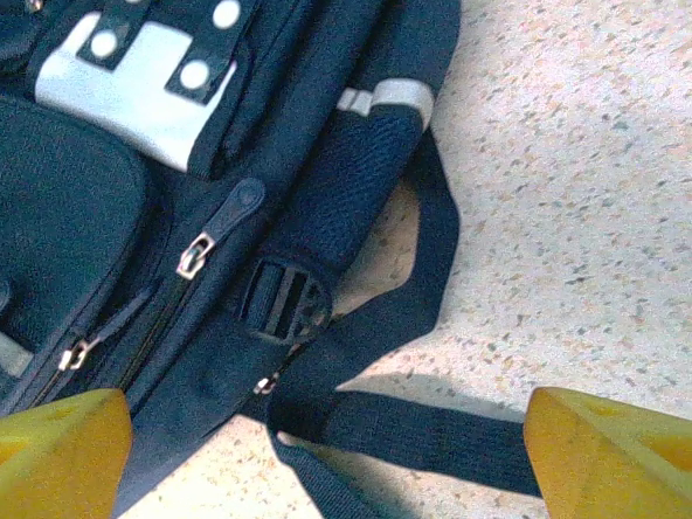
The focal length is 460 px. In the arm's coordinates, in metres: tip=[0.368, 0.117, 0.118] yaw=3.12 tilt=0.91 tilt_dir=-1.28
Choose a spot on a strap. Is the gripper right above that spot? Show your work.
Strap: at (412, 426)
Going straight down, the gripper lands at: (417, 420)
Gap right in the picture ≈ -0.002 m
Gap up in the picture ≈ -0.001 m
Picture right, in the arm's axes = (cos(yaw), sin(yaw)) = (cos(3.12), sin(3.12)) = (-1.000, 0.022)
Picture up, in the arm's axes = (-sin(yaw), cos(yaw)) = (-0.022, -1.000)
Move = gap right * picture right + gap up * picture up = -0.002 * (-1.000, 0.022) + (-0.001) * (-0.022, -1.000) = (0.002, 0.001) m
New position = tip + move = (0.368, 0.117) + (0.002, 0.001) = (0.370, 0.118) m
Length of the move = sqrt(0.002^2 + 0.001^2) = 0.002 m
Lined up (within 0.02 m)? 0.002 < 0.02, so yes
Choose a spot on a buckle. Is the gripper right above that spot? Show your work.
Buckle: at (285, 299)
Going straight down, the gripper lands at: (417, 420)
Gap right in the picture ≈ -0.041 m
Gap up in the picture ≈ 0.044 m
Picture right, in the arm's axes = (cos(yaw), sin(yaw)) = (cos(3.12), sin(3.12)) = (-1.000, 0.022)
Picture up, in the arm's axes = (-sin(yaw), cos(yaw)) = (-0.022, -1.000)
Move = gap right * picture right + gap up * picture up = -0.041 * (-1.000, 0.022) + 0.044 * (-0.022, -1.000) = (0.040, -0.045) m
New position = tip + move = (0.368, 0.117) + (0.040, -0.045) = (0.408, 0.072) m
Length of the move = sqrt(0.040^2 + (-0.045)^2) = 0.060 m
Lined up (within 0.02 m)? 0.060 >= 0.02, so no
